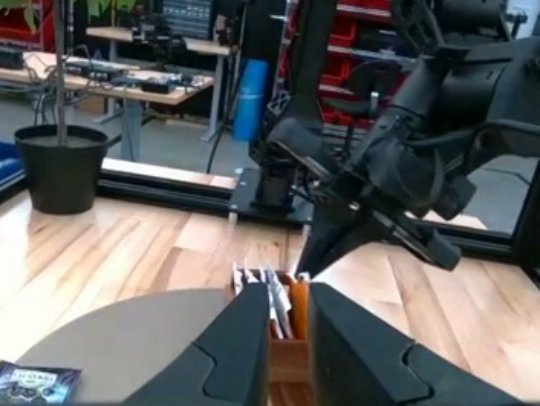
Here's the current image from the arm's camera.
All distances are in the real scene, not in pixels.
Measure the straight-line distance from point (510, 310) to point (2, 114). A rough figure will do. Don't use digits. -> three hundred eighty-nine centimetres
the depth at point (176, 275)? A rough figure will do. Don't use digits. -> fifty-five centimetres
So how far away from us is point (127, 305) in this picture? A rough figure will do. Don't use digits. -> forty-seven centimetres
Of point (146, 238) and point (74, 106), which sits deeper in the scene? -> point (74, 106)
Please tell me the depth of point (2, 114) as seen from the camera. A rough figure will do. Don't use digits. -> three hundred sixty-three centimetres
